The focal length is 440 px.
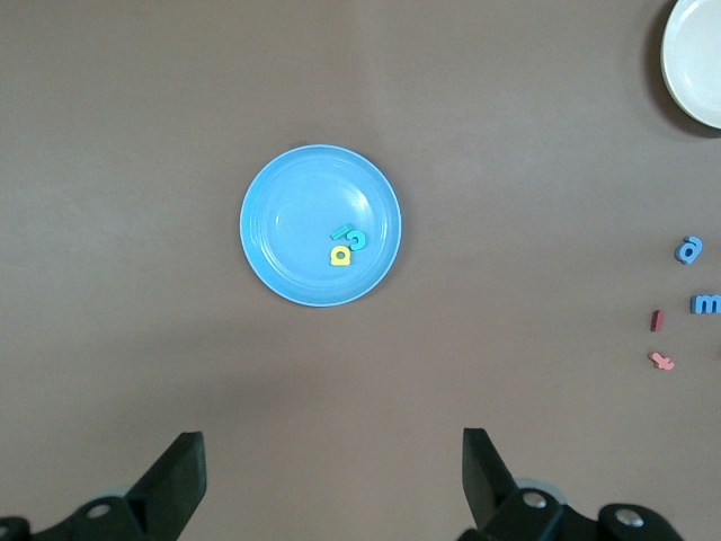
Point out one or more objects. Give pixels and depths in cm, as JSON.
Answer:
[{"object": "blue plate", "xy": [282, 202], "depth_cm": 54.3}]

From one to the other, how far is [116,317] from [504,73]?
58.4 centimetres

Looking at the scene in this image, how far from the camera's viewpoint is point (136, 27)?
0.525m

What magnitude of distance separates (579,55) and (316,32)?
0.329 m

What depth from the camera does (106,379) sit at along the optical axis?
0.573 metres

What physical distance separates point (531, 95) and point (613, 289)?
10.79 inches

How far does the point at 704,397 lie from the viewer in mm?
594

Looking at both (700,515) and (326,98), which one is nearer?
(326,98)

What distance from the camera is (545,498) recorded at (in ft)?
0.339

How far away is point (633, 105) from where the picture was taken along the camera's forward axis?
1.798 ft

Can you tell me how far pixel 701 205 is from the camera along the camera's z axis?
565 millimetres

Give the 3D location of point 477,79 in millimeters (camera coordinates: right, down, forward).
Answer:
(141, -244, 541)

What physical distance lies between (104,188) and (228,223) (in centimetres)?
16.1

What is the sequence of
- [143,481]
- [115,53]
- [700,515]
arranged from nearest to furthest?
[143,481] < [115,53] < [700,515]

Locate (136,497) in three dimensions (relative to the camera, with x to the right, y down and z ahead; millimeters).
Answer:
(-60, 58, 114)

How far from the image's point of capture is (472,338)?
578mm

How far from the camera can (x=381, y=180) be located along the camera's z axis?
0.532 meters
